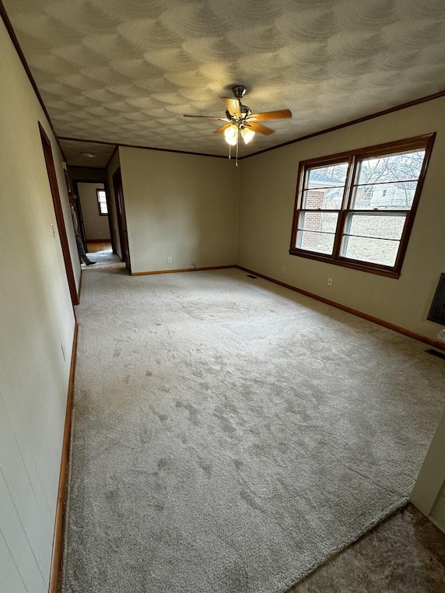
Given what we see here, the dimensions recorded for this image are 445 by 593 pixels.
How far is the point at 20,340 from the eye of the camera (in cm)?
106

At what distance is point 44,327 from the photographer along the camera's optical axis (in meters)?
1.53

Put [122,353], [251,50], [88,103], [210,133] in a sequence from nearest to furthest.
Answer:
[251,50] → [122,353] → [88,103] → [210,133]

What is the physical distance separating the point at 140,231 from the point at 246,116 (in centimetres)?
326

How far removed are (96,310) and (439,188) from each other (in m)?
4.20

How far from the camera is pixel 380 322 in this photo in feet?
11.0

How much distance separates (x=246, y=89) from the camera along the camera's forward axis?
2.65 metres

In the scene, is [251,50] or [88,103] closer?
[251,50]

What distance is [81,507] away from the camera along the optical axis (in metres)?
1.21

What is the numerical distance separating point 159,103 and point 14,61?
1.43 metres

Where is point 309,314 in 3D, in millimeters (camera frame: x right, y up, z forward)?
(1202, -257, 3672)

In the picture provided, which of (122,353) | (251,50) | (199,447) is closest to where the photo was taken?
(199,447)

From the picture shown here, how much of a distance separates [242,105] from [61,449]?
10.7ft

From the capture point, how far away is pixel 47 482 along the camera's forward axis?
1.09 metres

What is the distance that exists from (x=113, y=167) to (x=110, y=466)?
248 inches

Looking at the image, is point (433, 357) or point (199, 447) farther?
point (433, 357)

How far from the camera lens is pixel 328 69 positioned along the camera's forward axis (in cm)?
228

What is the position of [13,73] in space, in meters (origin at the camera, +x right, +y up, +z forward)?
(-1.36, 1.44, 1.83)

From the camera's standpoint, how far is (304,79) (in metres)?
2.47

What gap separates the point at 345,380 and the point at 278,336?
0.92 m

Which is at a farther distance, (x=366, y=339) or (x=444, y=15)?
(x=366, y=339)

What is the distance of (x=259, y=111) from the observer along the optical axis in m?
3.31

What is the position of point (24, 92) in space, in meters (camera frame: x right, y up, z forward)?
(-1.51, 1.55, 2.14)
